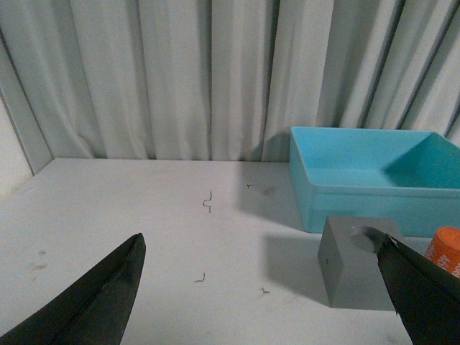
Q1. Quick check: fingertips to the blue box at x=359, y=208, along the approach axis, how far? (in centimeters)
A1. About 28.0 cm.

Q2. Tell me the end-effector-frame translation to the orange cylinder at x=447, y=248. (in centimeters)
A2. Right: 26.1 cm / down: 18.3 cm / forward: 18.3 cm.

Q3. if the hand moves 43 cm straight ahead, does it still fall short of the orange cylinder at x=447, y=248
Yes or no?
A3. No.

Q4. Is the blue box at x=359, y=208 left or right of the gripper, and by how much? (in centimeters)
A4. Right: 19.1 cm.

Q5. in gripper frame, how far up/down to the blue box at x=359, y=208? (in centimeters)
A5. Down: 19.4 cm.

